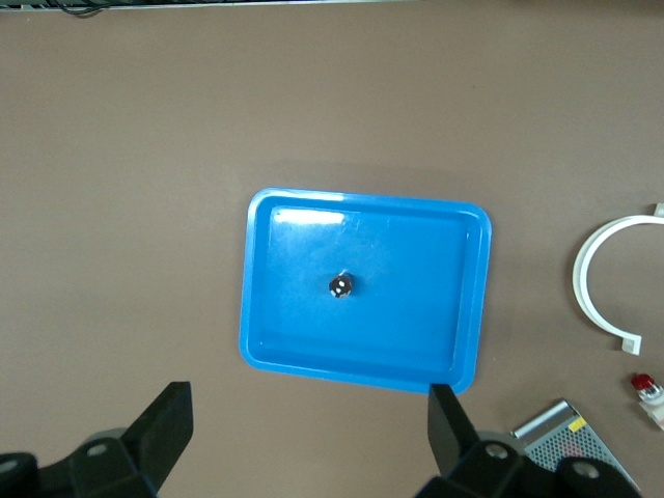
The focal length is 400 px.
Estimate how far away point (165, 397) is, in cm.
13.4
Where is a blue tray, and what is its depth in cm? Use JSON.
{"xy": [358, 337], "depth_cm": 59.0}
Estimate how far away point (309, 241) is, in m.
0.589
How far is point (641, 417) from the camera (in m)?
0.545
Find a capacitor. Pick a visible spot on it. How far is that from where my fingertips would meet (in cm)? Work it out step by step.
Where the fingertips would meet: at (310, 405), depth ≈ 16.4 cm
Capacitor: at (340, 284), depth ≈ 54.0 cm
Ahead = object depth - fingertip depth = 54.0 - 16.4 = 37.6 cm
Right of the fingertips ≈ 1.8 cm
Down from the fingertips ≈ -2.0 cm
Total distance = √(ahead² + right² + down²) = √(37.6² + 1.8² + (-2.0)²) = 37.7 cm
